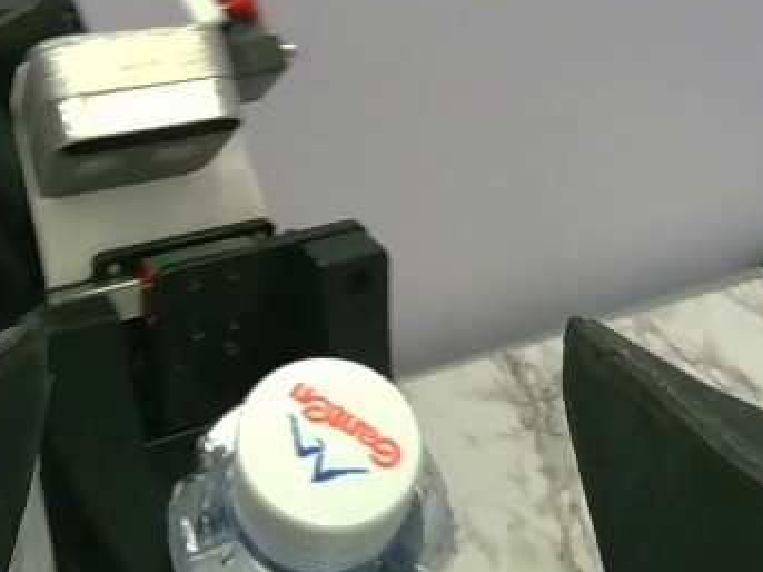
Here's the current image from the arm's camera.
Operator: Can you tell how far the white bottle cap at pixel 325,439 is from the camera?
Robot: around 140 millimeters
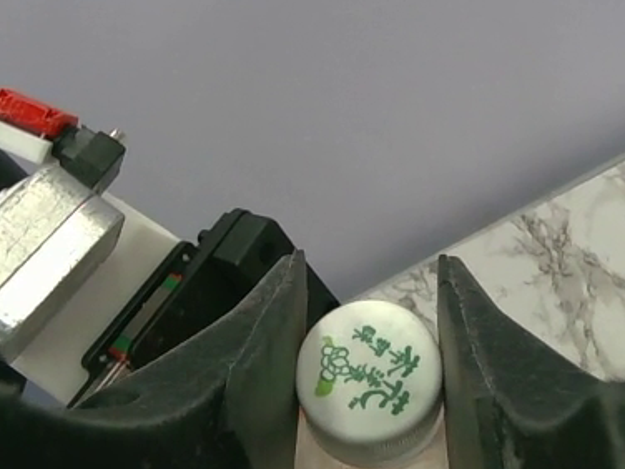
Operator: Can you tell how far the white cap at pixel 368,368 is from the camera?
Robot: around 119 millimeters
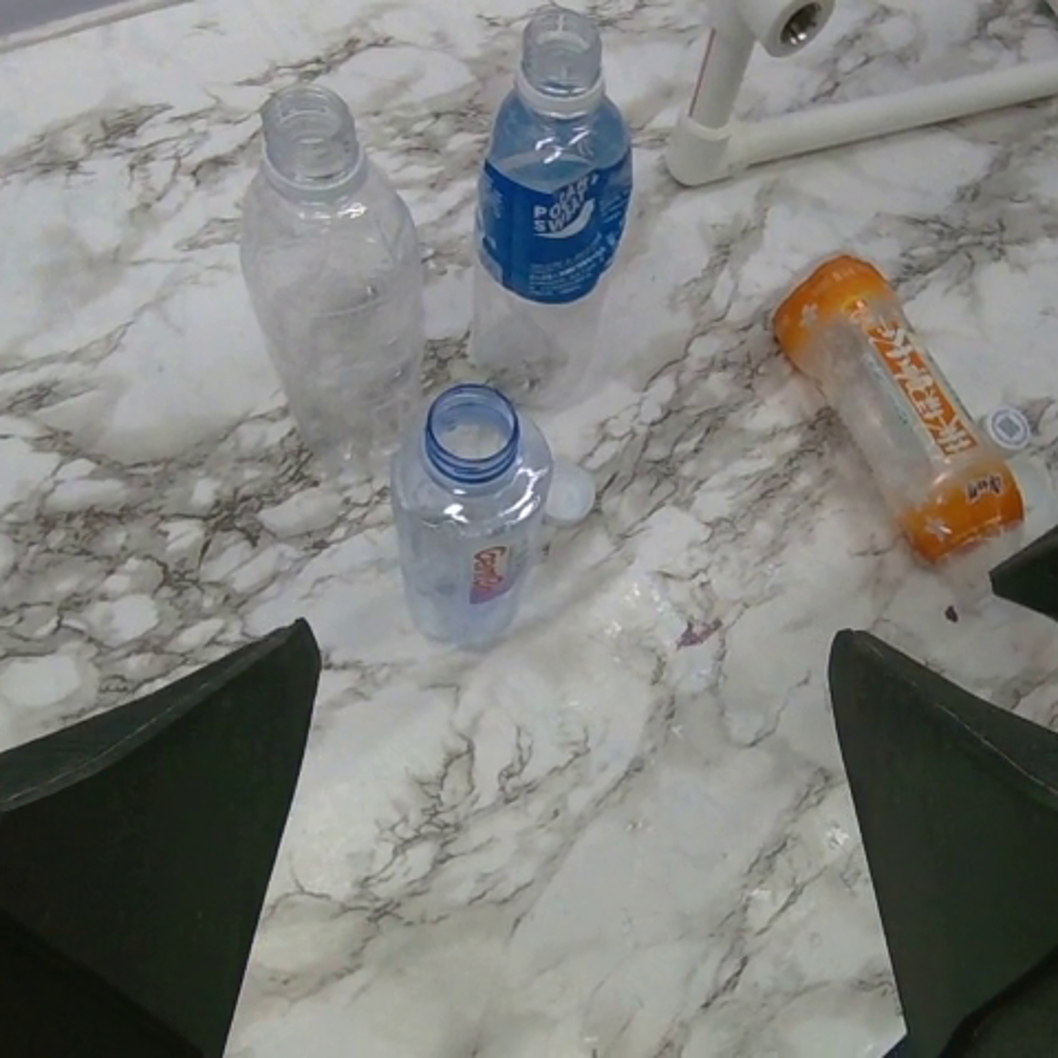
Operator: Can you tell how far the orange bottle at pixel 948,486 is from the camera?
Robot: around 437 millimeters
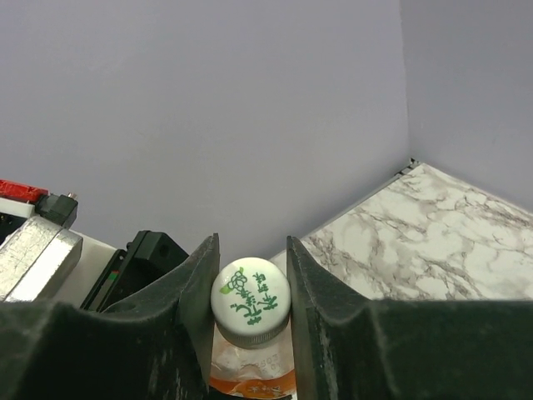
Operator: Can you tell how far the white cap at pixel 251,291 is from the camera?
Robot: around 116 millimeters
